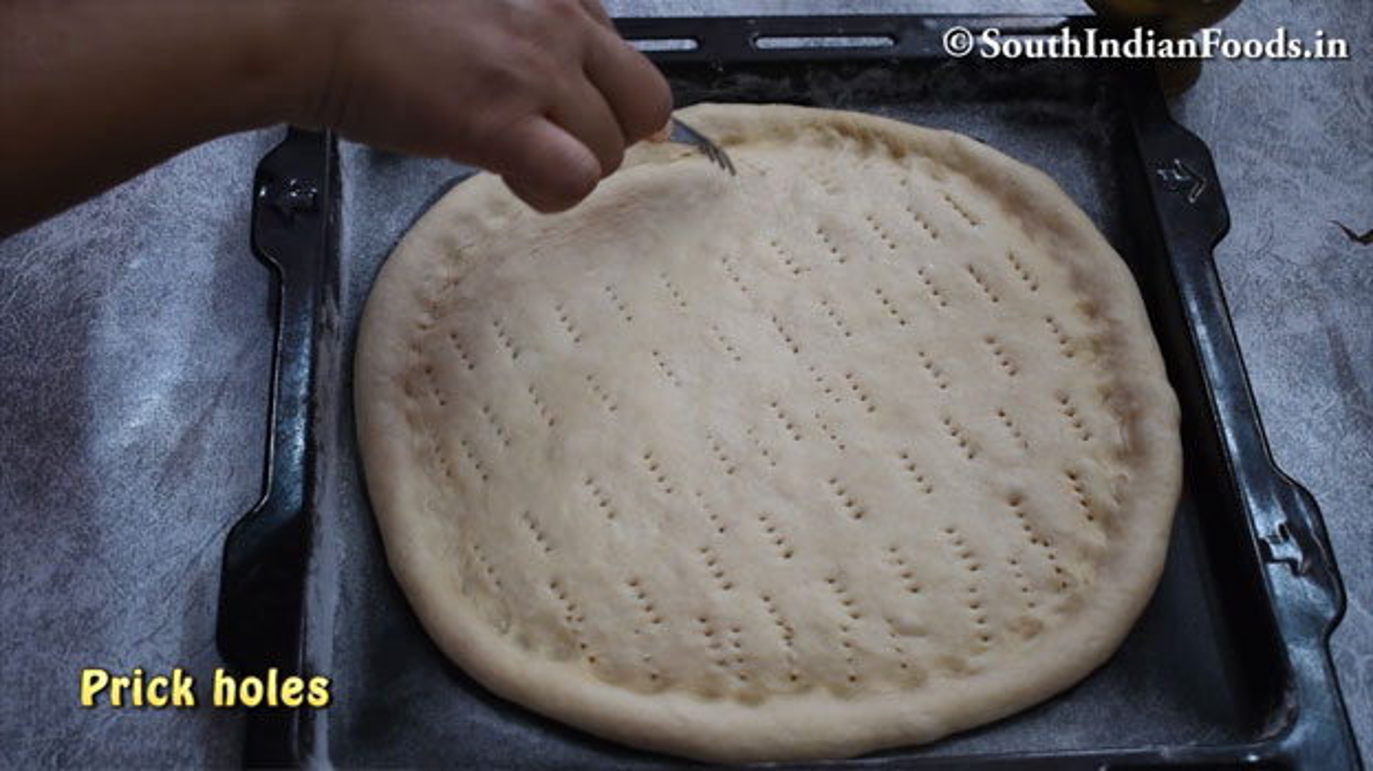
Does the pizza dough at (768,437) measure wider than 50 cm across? no
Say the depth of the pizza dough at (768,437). approximately 75.6 cm
